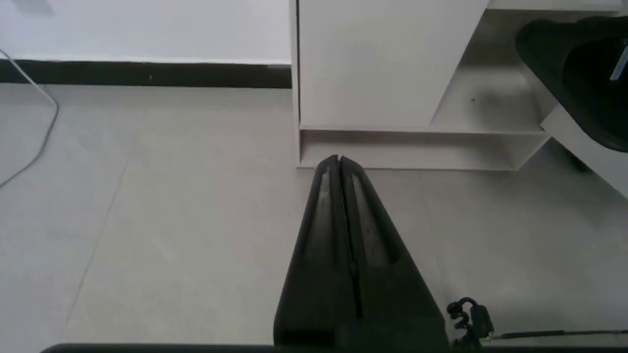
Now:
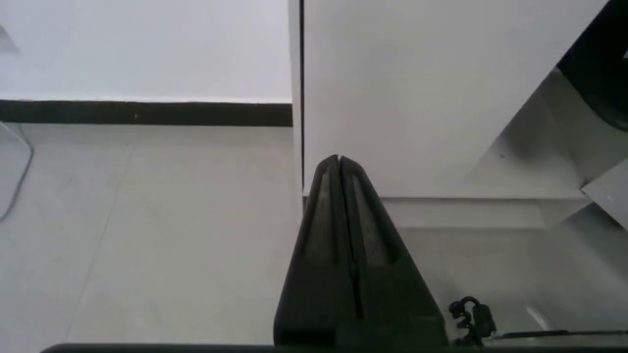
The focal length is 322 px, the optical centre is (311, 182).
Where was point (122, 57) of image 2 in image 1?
[141, 19]
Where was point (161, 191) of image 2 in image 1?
[175, 139]
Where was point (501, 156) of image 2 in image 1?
[472, 99]
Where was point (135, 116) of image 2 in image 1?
[150, 77]
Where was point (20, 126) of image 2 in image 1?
[45, 87]
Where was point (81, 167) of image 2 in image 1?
[103, 120]
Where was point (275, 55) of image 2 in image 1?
[275, 16]
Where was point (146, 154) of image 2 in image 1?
[160, 109]
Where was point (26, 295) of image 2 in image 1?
[60, 220]
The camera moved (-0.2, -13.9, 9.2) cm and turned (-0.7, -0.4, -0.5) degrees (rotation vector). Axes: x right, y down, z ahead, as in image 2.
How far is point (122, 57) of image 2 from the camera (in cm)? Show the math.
Match in image 1: (141, 19)
Lens distortion: small
Corrected for the turn = (141, 19) rotated by (0.7, 0.4, 0.5) degrees = (144, 13)
Disparity in y = 13 - 57 = -44 px
Pixels from centre = 13 - 182 = -169 px
Depth = (focal length * move down - pixels from centre * move ahead) / disparity = (322 * (-13.9) - (-169) * 9.2) / (-44) = (-4475.8 - (-1554.8)) / (-44) = -2921 / (-44) = 66.4 cm
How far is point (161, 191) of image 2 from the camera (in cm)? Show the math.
Match in image 1: (175, 139)
Lens distortion: small
Corrected for the turn = (175, 139) rotated by (0.7, 0.4, 0.5) degrees = (178, 134)
Disparity in y = 134 - 191 = -57 px
Pixels from centre = 134 - 182 = -48 px
Depth = (focal length * move down - pixels from centre * move ahead) / disparity = (322 * (-13.9) - (-48) * 9.2) / (-57) = (-4475.8 - (-441.6)) / (-57) = -4034.2 / (-57) = 70.8 cm
